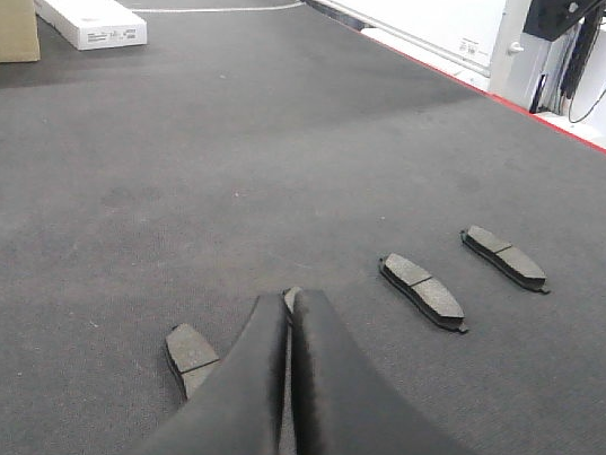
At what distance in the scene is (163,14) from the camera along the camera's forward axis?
1.33m

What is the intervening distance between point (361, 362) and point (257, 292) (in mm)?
453

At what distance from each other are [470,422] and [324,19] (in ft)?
4.00

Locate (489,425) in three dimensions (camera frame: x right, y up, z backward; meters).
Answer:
(0.144, -0.153, -0.449)

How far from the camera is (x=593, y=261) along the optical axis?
0.65 m

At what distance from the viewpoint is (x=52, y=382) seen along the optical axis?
43.1 cm

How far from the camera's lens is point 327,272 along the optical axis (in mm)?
576

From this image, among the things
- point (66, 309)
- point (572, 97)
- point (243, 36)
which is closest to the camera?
point (66, 309)

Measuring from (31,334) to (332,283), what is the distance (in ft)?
0.90

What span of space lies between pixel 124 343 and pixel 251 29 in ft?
3.32

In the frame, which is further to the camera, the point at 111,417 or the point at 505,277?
the point at 505,277

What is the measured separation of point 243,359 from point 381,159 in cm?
73.2

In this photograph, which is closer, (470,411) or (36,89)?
(470,411)

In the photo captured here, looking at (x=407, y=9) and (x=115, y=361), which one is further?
(x=407, y=9)

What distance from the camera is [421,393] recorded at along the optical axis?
0.47 metres

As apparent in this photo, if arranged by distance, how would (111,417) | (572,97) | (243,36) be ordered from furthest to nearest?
(572,97) → (243,36) → (111,417)

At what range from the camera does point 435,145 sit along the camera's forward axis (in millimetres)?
867

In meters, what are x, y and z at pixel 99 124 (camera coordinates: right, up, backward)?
(-0.294, 0.149, -0.796)

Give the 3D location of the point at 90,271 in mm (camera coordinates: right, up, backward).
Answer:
(-203, -42, -536)

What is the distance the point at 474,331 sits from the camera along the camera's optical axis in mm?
531

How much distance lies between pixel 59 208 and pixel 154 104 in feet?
1.03

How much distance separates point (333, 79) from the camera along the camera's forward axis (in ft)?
3.51

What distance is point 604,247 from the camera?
675mm
